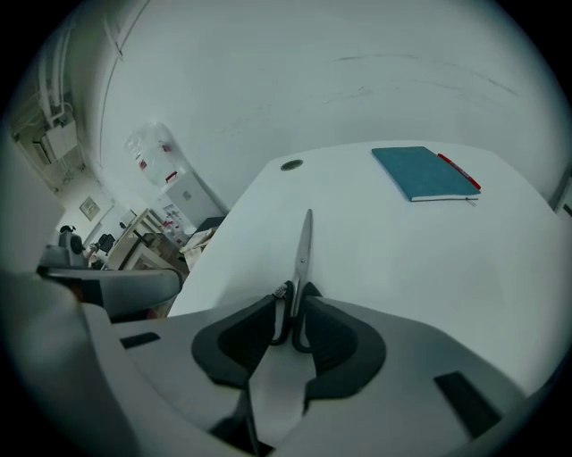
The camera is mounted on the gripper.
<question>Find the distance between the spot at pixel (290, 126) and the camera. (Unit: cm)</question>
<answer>Somewhere near 53.6 cm.</answer>
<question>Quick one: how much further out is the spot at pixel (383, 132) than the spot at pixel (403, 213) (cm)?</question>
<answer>The gap is 28.5 cm.</answer>
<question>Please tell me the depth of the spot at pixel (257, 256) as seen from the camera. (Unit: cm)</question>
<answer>Its depth is about 18.0 cm.</answer>
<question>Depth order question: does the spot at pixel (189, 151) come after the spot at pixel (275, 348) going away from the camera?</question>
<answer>yes</answer>
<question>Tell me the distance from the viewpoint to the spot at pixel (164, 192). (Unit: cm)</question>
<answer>I'd estimate 71.4 cm.</answer>
